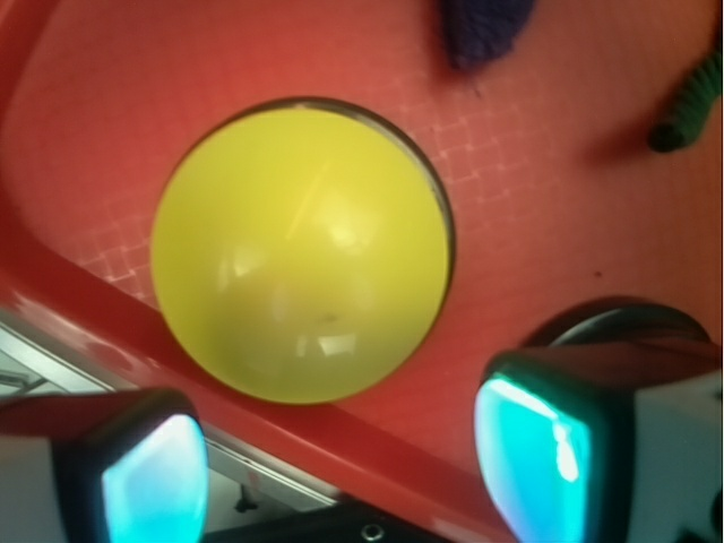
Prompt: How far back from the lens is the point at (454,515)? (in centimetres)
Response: 11.5 cm

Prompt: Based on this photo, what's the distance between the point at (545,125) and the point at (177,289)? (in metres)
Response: 0.111 m

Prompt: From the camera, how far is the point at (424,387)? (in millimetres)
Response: 122 mm

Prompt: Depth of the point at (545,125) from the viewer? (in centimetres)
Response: 10.7 cm

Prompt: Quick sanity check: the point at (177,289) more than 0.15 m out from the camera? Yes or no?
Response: no

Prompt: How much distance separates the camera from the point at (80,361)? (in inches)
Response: 4.4 in

